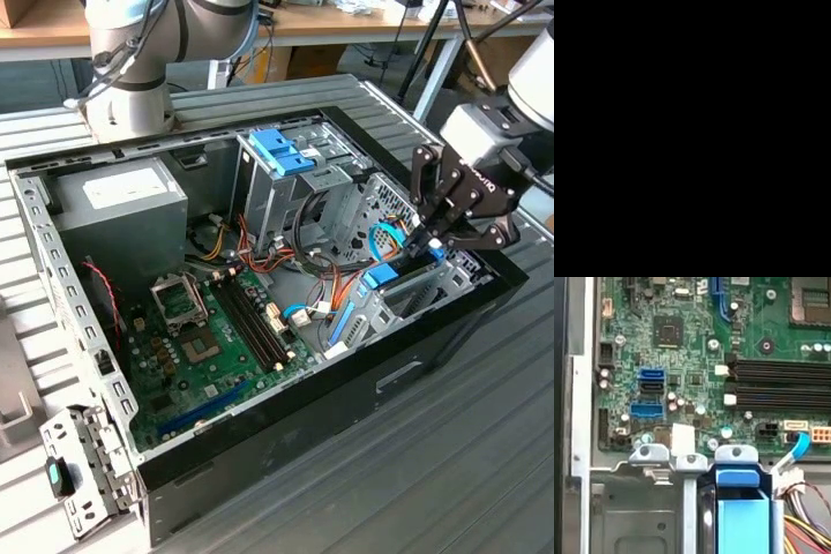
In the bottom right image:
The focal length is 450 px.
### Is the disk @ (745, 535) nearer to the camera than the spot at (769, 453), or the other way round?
The disk @ (745, 535)

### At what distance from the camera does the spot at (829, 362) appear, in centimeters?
Approximately 33.6 cm

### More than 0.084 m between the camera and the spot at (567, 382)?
Yes

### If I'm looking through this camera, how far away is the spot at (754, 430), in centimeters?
Approximately 32.1 cm

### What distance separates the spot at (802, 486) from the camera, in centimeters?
Approximately 31.3 cm

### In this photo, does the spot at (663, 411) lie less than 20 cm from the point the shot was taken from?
No

